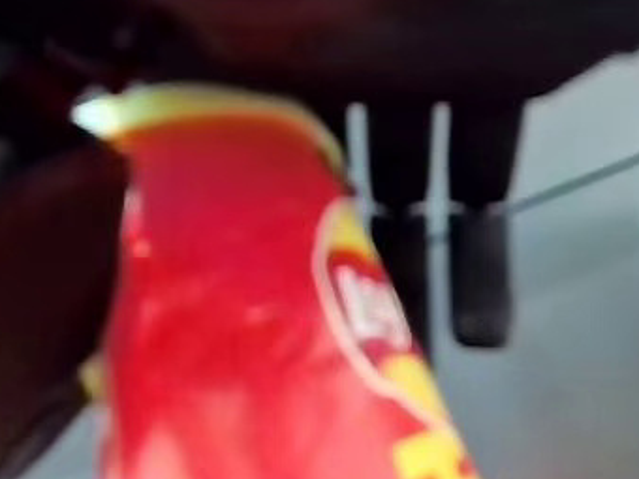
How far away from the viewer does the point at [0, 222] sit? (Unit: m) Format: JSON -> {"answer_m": 0.059}
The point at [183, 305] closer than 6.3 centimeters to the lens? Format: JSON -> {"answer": false}
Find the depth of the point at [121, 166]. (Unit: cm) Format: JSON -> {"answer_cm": 6.8}
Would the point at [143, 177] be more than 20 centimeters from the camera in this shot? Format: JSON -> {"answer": false}
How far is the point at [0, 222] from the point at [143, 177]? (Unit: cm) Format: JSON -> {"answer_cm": 2.4}
